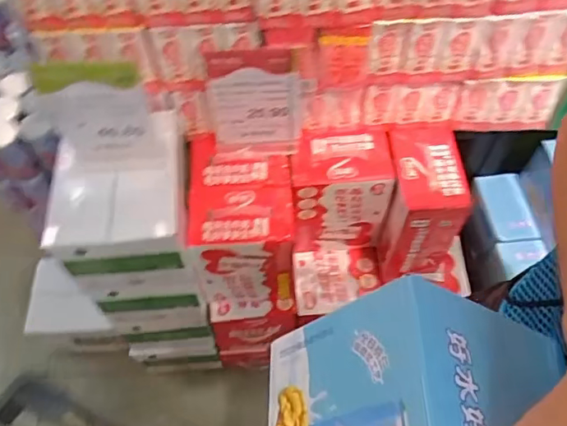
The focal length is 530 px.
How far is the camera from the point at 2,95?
106.3 centimetres

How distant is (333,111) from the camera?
3.168 ft

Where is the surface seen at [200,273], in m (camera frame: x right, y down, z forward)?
(-0.154, 0.113, 0.986)

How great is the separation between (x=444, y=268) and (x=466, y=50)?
47.4 centimetres

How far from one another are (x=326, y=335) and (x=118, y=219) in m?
0.539

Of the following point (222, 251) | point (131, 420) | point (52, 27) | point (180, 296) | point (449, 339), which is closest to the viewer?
point (449, 339)

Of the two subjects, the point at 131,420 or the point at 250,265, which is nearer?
the point at 250,265

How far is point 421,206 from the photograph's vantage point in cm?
91.6

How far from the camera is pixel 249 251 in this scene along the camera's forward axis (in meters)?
0.921

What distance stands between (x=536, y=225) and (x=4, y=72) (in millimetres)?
1164

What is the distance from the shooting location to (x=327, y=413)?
326 mm

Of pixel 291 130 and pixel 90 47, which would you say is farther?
pixel 291 130

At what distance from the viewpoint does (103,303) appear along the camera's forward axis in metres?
0.996

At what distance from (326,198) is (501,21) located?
0.411 meters

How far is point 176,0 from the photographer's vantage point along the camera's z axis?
2.474ft

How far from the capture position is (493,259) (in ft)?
3.836

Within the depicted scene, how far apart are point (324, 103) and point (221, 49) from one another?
21.5 centimetres

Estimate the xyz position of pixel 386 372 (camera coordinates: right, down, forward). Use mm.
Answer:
(59, 91, 300)

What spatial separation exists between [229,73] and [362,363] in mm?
628

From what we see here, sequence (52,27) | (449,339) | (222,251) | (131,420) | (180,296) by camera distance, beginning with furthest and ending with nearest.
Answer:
(131,420) > (180,296) > (222,251) > (52,27) > (449,339)

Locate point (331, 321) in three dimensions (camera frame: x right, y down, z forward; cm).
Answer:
(3.2, 7.3, 35.4)

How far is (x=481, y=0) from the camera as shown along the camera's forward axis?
2.478 feet

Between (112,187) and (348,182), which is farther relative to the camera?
(348,182)
